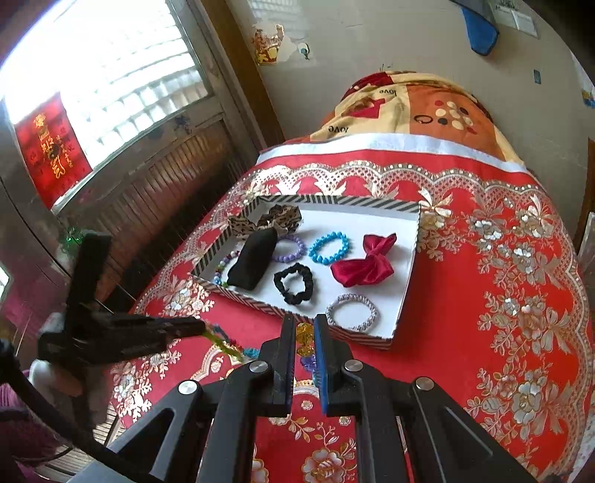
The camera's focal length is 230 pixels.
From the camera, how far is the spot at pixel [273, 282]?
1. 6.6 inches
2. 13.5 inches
2. 13.5 inches
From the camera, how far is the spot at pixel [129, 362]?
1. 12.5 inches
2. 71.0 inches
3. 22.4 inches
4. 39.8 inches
1. 12.5 inches
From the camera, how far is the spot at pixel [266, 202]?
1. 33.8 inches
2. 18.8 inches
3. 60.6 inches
2. 18.8 inches
